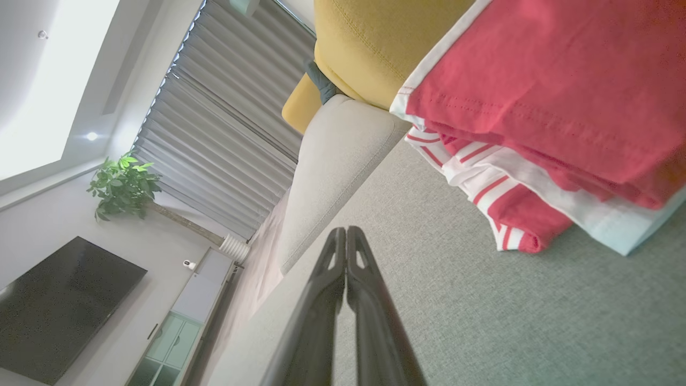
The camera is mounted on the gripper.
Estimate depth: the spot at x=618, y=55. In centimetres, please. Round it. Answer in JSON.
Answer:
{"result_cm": 11}
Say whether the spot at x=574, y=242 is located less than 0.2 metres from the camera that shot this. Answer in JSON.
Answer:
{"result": true}
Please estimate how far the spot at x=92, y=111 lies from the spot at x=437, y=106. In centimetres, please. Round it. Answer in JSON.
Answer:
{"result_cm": 408}
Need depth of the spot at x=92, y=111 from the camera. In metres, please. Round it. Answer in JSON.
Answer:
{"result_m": 2.84}
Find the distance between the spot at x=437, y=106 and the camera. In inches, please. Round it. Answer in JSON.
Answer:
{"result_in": 6}
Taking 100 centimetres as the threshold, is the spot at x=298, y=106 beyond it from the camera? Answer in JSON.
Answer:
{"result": true}
